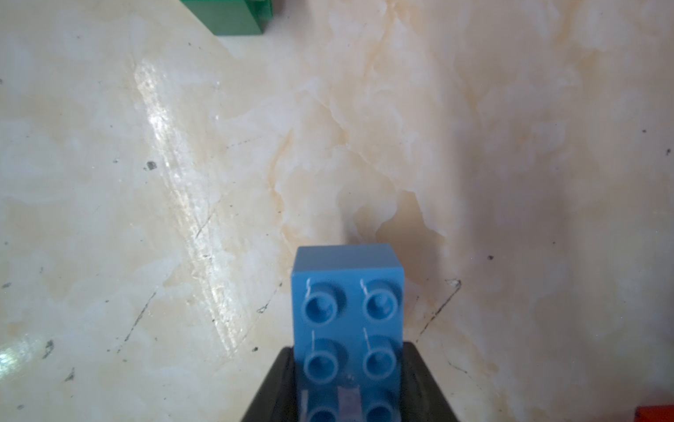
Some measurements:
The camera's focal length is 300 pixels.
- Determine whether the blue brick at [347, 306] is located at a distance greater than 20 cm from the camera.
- No
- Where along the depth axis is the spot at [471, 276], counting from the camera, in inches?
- Roughly 5.6 in.
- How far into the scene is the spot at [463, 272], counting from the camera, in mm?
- 142 mm.
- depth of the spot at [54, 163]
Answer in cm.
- About 12.4 cm.
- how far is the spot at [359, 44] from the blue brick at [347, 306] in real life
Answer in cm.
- 9.7 cm or so.
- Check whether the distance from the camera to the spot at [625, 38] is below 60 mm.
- No
